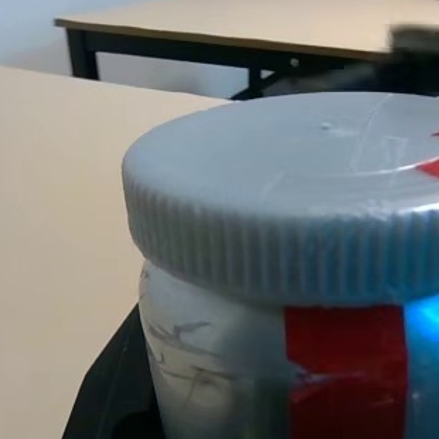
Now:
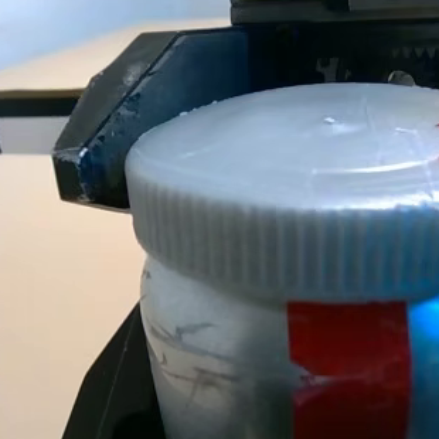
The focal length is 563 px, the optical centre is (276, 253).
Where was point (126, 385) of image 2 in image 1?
on the gripper
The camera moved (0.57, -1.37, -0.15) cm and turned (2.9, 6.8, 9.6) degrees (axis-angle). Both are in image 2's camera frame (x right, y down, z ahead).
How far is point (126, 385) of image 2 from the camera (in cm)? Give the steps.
Match in image 1: it moves with the camera, so can't triangulate
Depth by eye ≈ 9.3 cm
